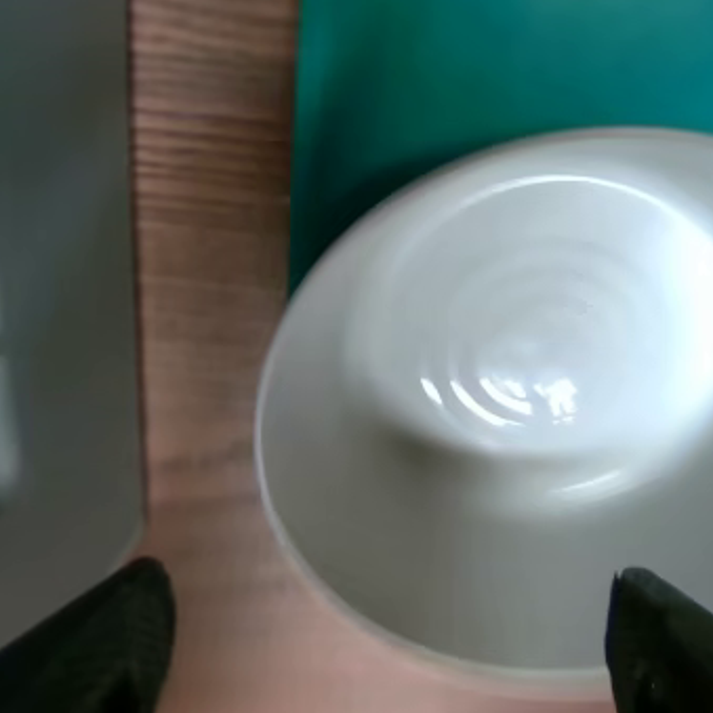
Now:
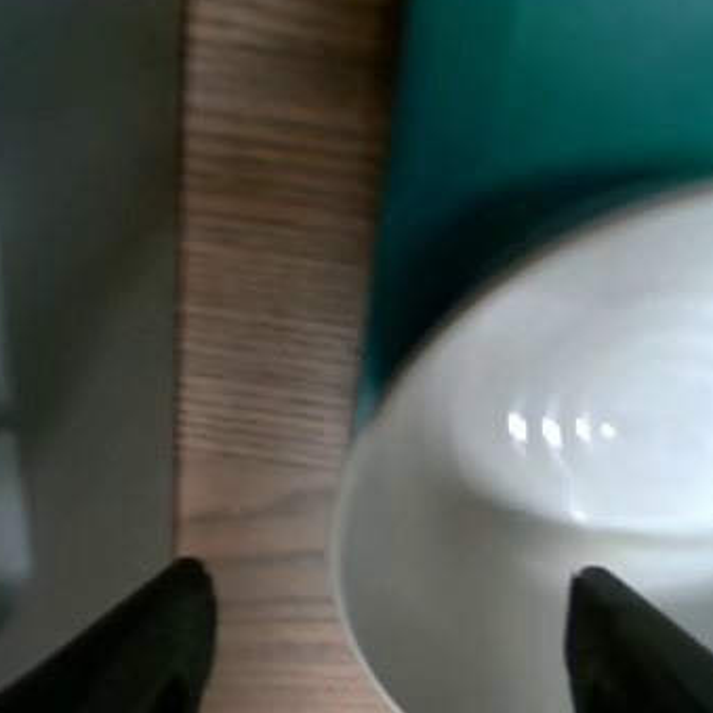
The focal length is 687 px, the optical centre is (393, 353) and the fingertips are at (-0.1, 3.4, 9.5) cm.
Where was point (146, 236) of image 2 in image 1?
[101, 214]
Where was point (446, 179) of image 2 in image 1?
[349, 159]
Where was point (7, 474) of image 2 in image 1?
out of view
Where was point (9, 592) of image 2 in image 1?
out of view
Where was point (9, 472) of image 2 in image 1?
out of view
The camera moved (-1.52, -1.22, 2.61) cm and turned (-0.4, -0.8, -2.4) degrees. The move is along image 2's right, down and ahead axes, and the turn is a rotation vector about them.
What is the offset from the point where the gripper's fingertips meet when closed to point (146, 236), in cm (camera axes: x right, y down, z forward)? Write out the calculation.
In image 1: (101, 214)
Lens distortion: small
With the camera's turn undone = (101, 214) rotated by (0.4, 0.8, 2.4) degrees = (118, 198)
Disparity in y = 198 - 236 = -38 px
Pixels from centre = 198 - 353 = -155 px
Depth = (focal length * move down - pixels from centre * move ahead) / disparity = (687 * (-1.22) - (-155) * 2.61) / (-38) = (-838.14 - (-404.55)) / (-38) = -433.59 / (-38) = 11.4 cm
Right of the camera = (x - centre x) * depth / focal length = (146 - 393) * 11.4 / 687 = -4.1 cm
Down from the camera = (y - centre y) * depth / focal length = (236 - 353) * 11.4 / 687 = -1.9 cm
Offset = (right, down, depth) - fingertips = (-4.1, -1.9, 11.4) - (-0.1, 3.4, 9.5) = (-4.0, -5.3, 1.9) cm
Would closing now pinch that exact spot? no
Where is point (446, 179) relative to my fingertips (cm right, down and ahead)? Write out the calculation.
In image 1: (349, 159)
Lens distortion: small
With the camera's turn undone = (349, 159) rotated by (0.4, 0.8, 2.4) degrees = (367, 152)
Disparity in x = 367 - 446 = -79 px
Pixels from centre = 367 - 393 = -26 px
Depth = (focal length * move right - pixels from centre * move ahead) / disparity = (687 * (-1.52) - (-26) * 2.61) / (-79) = (-1044.24 - (-67.86)) / (-79) = -976.38 / (-79) = 12.4 cm
Right of the camera = (x - centre x) * depth / focal length = (446 - 393) * 12.4 / 687 = 1.0 cm
Down from the camera = (y - centre y) * depth / focal length = (179 - 353) * 12.4 / 687 = -3.1 cm
Offset = (right, down, depth) - fingertips = (1.0, -3.1, 12.4) - (-0.1, 3.4, 9.5) = (1.1, -6.5, 2.9) cm
Would closing now pinch that exact spot? no
